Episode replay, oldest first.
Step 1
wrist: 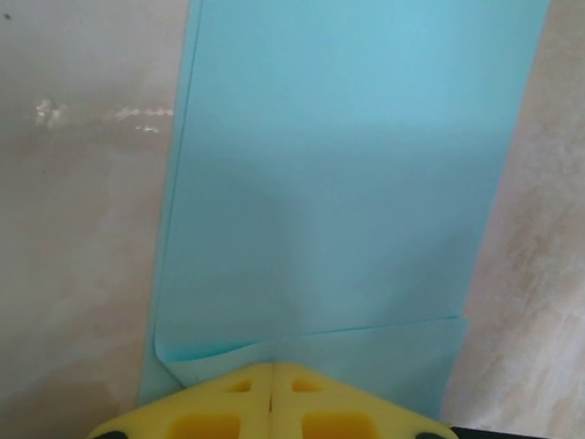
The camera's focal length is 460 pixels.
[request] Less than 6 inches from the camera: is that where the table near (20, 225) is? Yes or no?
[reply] yes
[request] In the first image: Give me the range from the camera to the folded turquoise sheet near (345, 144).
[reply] approx. 4 inches
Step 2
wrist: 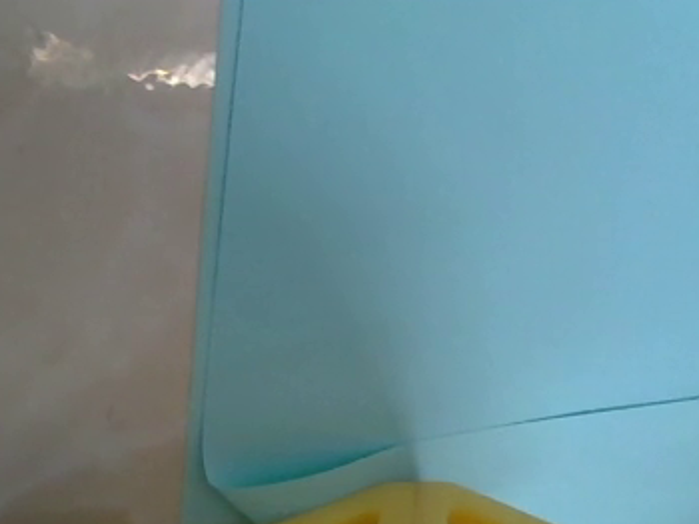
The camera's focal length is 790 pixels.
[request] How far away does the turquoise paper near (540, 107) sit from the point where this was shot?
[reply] approx. 3 inches
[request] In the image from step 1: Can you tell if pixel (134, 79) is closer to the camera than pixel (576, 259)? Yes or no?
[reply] yes
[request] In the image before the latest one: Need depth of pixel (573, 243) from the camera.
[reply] approx. 7 inches
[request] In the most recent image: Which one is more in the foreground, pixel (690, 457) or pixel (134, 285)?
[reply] pixel (134, 285)
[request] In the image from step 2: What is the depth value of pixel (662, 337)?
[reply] approx. 4 inches
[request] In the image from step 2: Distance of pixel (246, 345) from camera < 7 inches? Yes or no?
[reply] yes
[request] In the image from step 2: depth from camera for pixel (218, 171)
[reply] approx. 3 inches
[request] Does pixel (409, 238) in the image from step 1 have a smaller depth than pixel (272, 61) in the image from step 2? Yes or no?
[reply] no
